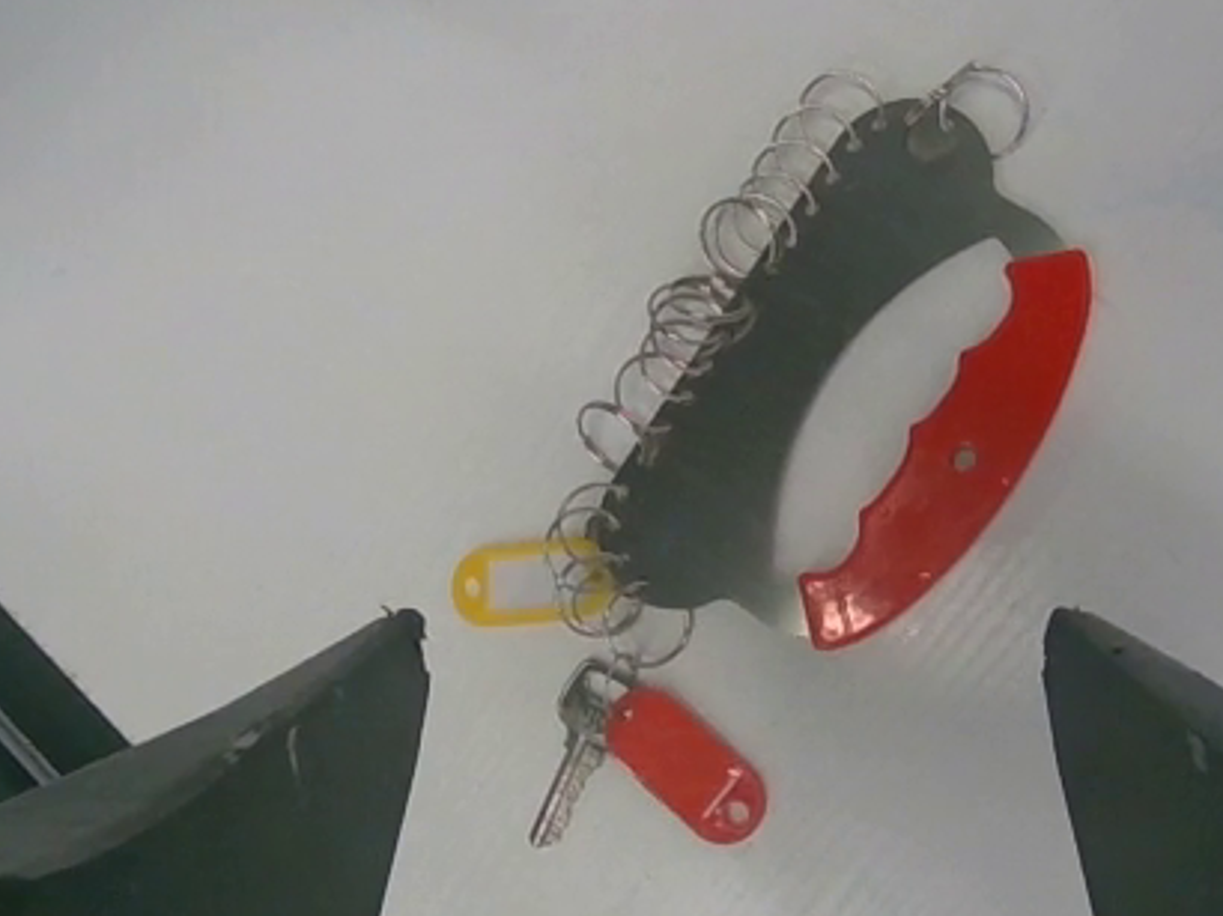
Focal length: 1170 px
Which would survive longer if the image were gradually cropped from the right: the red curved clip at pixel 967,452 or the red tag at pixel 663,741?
the red tag
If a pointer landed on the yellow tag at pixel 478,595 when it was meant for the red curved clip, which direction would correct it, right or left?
right
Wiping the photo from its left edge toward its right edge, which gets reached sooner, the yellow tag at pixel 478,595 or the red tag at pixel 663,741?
the yellow tag
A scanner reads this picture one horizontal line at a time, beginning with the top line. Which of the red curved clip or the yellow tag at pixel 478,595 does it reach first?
the red curved clip
